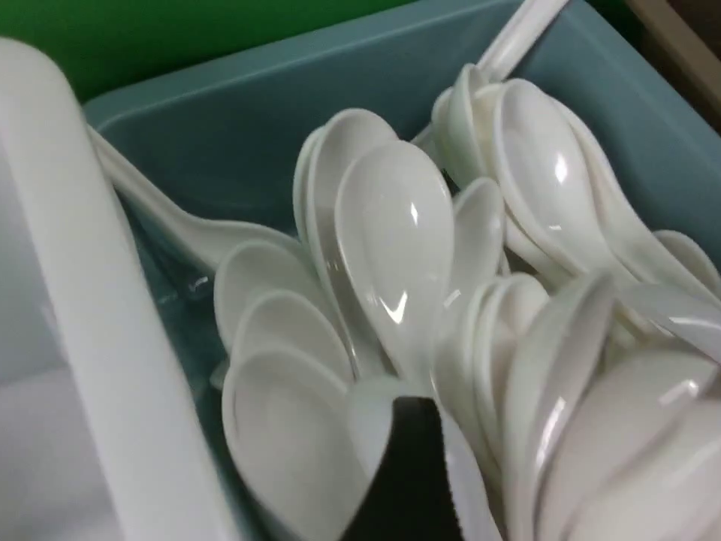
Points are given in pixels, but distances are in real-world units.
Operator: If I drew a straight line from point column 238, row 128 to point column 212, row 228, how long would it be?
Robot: 37 millimeters
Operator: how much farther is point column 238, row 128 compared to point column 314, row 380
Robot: 48 millimeters
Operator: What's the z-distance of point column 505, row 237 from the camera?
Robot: 211 millimeters
